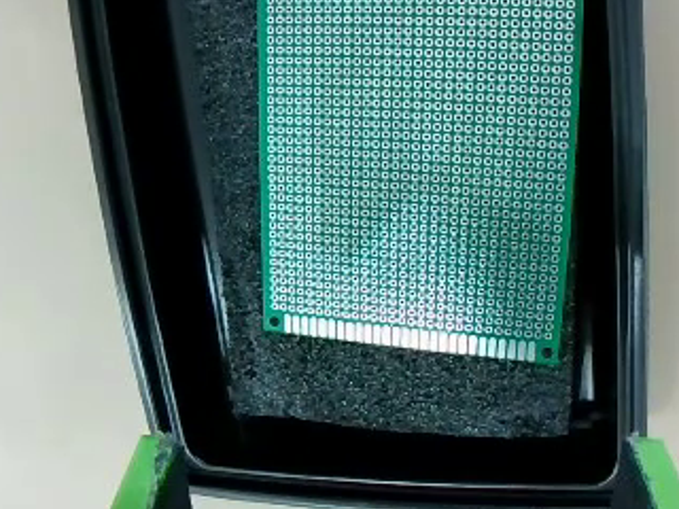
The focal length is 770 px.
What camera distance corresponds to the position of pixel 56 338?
0.261m

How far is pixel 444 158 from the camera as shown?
0.186 metres

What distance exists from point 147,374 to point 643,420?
0.441 ft

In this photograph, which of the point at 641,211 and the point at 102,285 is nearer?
the point at 641,211

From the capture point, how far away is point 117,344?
0.252m

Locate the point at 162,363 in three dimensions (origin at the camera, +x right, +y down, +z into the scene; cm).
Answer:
(-5.0, 3.1, 21.0)

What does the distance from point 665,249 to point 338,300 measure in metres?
0.088

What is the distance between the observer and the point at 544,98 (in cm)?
17.4

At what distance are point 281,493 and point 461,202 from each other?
3.84 inches

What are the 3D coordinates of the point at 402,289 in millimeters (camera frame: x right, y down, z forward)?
(16, 9, 200)

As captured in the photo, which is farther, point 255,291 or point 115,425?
point 115,425

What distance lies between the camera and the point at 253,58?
0.193 m

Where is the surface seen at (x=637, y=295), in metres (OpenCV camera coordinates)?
(0.069, 0.010, 0.167)

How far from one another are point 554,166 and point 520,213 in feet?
0.048

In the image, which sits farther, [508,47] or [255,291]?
[255,291]

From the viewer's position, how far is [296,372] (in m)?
0.217

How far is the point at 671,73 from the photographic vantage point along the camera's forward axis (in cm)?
17.4

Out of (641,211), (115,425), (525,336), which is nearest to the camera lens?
(641,211)

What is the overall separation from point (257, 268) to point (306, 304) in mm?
17

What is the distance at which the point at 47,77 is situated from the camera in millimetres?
228

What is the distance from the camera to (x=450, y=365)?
0.203 m

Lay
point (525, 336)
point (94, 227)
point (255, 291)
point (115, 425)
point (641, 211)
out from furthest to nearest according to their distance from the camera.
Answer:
1. point (115, 425)
2. point (94, 227)
3. point (255, 291)
4. point (525, 336)
5. point (641, 211)

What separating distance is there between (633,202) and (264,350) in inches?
4.38
